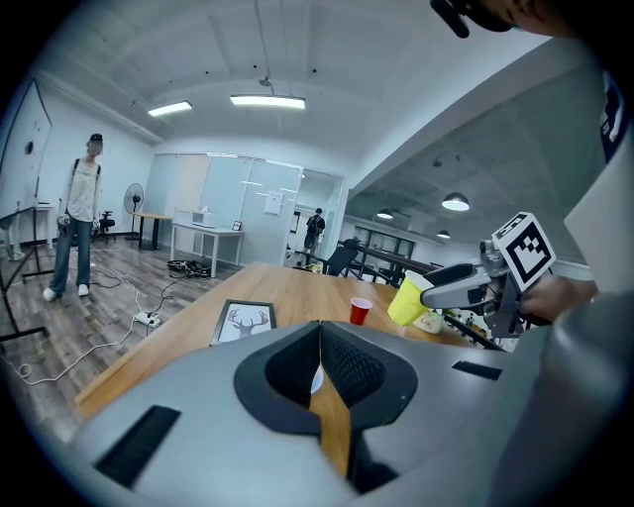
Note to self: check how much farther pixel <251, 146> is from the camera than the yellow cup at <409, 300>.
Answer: 2.66 metres
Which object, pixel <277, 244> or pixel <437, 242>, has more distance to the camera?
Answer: Pixel <437, 242>
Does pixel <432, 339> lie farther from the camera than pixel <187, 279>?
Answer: No
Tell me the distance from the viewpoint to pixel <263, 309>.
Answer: 0.44 metres
